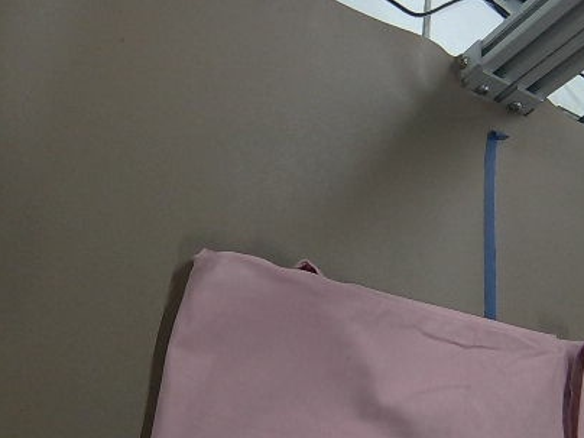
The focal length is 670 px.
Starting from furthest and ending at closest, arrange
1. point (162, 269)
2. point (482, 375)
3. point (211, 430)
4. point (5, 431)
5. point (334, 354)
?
1. point (482, 375)
2. point (334, 354)
3. point (162, 269)
4. point (211, 430)
5. point (5, 431)

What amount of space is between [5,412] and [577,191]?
0.44 meters

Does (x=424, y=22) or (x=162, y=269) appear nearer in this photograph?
(x=162, y=269)

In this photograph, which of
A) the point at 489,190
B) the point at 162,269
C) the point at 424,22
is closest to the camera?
the point at 162,269

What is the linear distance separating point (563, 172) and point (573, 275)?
0.296 ft

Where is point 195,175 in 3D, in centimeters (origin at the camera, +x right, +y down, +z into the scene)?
(-5.6, -2.5, 38.7)

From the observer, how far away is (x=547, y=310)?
1.547ft

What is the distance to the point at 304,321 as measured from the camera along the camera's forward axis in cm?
38.0

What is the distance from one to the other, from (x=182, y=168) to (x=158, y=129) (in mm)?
27

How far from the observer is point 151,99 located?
394 millimetres

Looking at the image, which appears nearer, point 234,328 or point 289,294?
point 234,328

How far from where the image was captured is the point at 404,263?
430 millimetres

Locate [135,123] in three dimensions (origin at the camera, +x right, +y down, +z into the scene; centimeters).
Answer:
(-9.0, -5.5, 38.2)

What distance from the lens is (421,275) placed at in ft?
1.42

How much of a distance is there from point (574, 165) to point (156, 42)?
0.35 meters

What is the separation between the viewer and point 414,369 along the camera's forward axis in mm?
401

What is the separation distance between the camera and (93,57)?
0.39 m

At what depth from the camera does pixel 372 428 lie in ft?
1.22

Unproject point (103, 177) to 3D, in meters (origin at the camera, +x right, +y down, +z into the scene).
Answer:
(-0.102, -0.023, 0.360)

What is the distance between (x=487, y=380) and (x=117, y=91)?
285 mm

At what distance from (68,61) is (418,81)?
25.7 centimetres

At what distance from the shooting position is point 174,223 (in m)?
0.37
